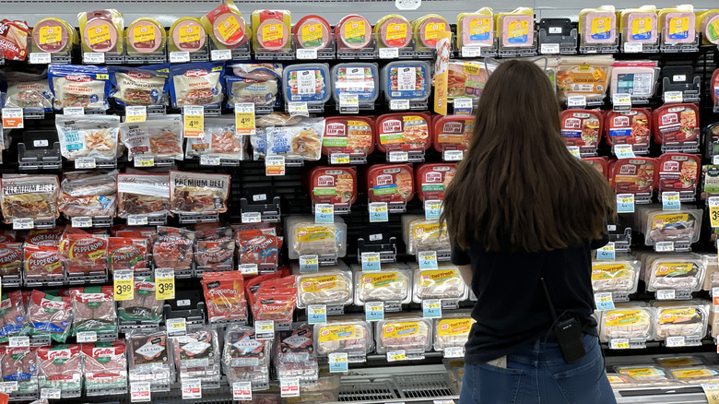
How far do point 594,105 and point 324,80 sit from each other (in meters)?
1.54

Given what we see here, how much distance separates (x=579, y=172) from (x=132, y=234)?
239 cm

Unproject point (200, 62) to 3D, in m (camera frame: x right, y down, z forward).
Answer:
(-0.79, -0.70, 3.14)

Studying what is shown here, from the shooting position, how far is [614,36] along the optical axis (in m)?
3.30

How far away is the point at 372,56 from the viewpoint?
126 inches

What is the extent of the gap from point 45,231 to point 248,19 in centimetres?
184

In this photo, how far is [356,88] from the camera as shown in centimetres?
322

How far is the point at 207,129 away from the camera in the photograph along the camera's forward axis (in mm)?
3195

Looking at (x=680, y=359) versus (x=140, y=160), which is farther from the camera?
(x=680, y=359)

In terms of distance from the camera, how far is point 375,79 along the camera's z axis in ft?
10.6

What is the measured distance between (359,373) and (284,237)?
0.93 metres

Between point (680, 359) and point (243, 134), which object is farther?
point (680, 359)

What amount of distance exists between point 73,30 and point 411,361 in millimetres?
2631

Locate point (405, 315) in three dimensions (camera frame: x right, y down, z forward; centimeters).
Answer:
(25, 63, 349)

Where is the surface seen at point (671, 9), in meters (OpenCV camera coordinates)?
(1.66, -1.02, 3.35)

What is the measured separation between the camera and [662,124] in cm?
339

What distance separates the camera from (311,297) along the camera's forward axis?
131 inches

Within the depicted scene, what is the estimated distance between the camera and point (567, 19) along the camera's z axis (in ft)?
10.8

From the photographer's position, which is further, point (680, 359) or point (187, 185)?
point (680, 359)

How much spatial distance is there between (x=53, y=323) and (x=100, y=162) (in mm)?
873

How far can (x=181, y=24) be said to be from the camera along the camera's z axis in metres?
3.06
